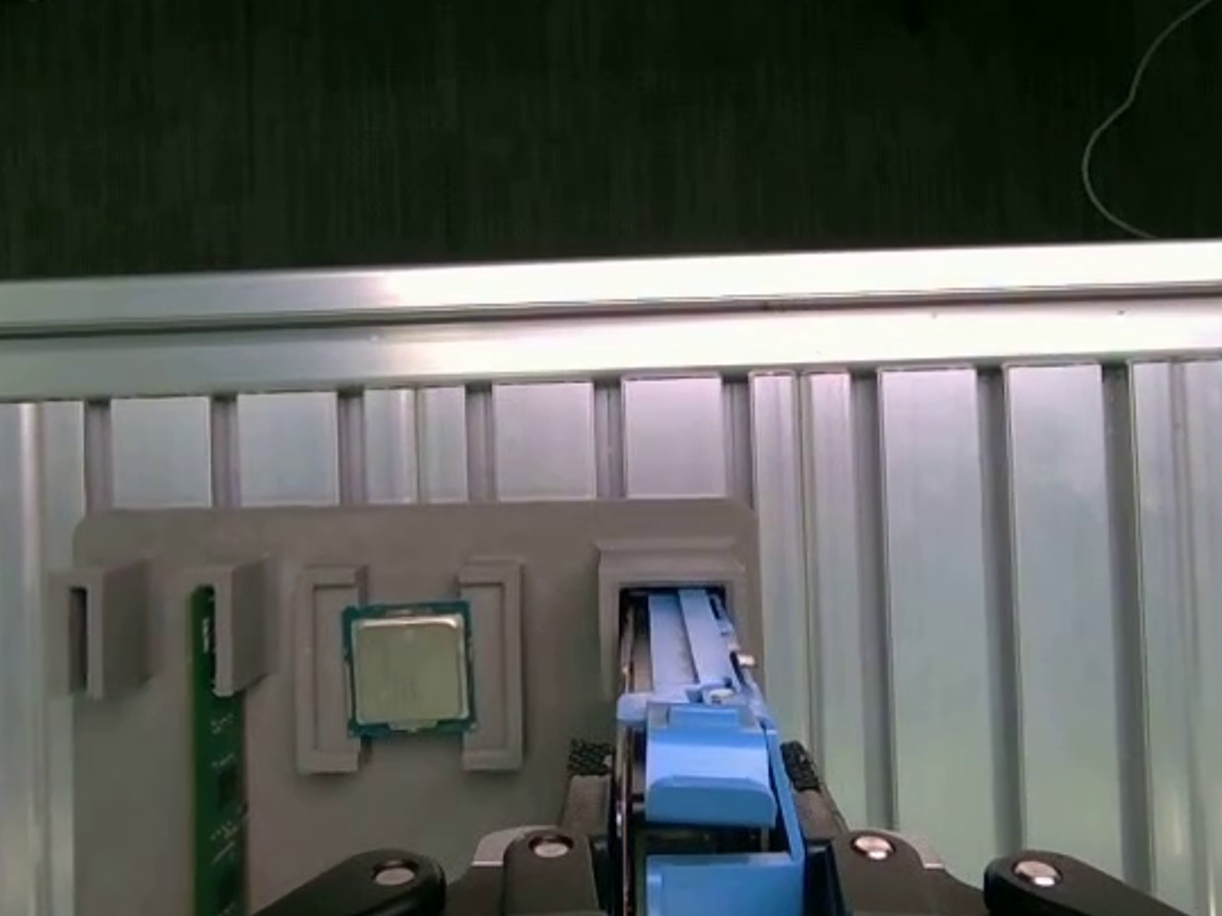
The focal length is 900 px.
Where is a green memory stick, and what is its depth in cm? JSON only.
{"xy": [202, 749], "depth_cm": 24.6}
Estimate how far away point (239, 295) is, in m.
0.275
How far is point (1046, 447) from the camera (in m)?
0.279
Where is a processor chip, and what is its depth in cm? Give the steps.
Pixel: (406, 667)
Edges: (405, 607), (412, 734)
Size in the image = √((412 − 405)² + (734 − 607)²) = 127 px
Real size ≈ 3.7 cm
Depth = focal length × real size / size in the image = 900 × 3.7 / 127 = 26.2 cm
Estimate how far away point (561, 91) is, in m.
1.102
